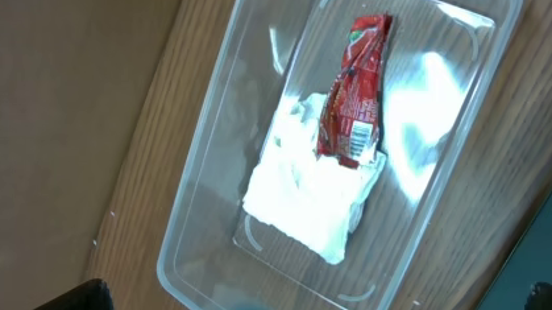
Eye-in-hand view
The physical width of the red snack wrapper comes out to 1.6 inches.
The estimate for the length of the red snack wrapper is 5.1 inches.
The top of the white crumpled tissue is 0.7 inches above the tabletop.
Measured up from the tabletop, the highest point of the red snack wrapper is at 1.0 inches.
